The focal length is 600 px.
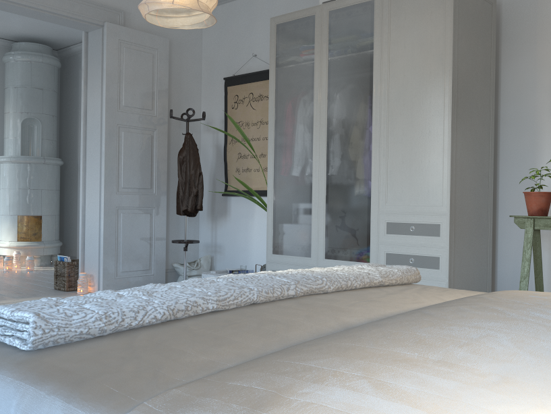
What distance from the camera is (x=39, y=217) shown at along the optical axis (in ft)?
23.9

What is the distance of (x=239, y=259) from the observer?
564 centimetres

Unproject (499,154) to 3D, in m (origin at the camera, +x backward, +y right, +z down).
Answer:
(-3.98, 1.49, -0.35)

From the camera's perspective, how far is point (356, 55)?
265 inches

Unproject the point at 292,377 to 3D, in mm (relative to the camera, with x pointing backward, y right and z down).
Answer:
(-842, 24, 240)

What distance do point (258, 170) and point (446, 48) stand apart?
7.78 feet

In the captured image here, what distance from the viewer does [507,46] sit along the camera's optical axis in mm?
3947

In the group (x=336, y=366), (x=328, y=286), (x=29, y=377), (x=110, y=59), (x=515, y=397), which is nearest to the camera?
(x=515, y=397)

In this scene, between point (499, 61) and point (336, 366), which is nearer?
point (336, 366)

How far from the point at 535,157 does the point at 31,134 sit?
590 centimetres

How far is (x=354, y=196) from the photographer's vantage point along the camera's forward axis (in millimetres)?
6257

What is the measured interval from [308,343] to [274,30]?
365cm

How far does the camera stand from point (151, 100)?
5.47m

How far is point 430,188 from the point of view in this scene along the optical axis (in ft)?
11.5

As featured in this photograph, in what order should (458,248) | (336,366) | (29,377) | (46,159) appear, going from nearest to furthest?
(336,366), (29,377), (458,248), (46,159)

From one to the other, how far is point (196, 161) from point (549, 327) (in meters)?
4.52

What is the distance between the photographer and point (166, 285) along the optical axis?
1.54m

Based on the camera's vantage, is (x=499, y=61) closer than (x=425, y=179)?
No

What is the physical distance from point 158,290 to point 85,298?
0.59ft

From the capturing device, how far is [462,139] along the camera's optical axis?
3536 millimetres

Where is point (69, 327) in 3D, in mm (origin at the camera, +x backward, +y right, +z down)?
(-1143, -392, 229)

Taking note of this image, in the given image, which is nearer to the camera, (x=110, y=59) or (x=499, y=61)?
(x=499, y=61)

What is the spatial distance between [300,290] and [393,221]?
2152 mm
